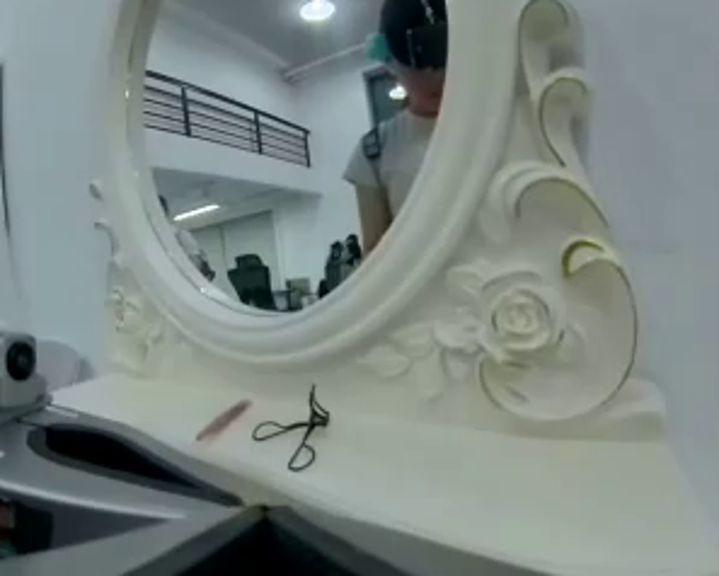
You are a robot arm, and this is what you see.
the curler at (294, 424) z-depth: 12 in
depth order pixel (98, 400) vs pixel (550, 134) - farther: pixel (98, 400)
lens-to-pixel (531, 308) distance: 10 in
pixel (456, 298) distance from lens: 11 in
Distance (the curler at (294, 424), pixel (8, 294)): 46 in
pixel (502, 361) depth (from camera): 11 in
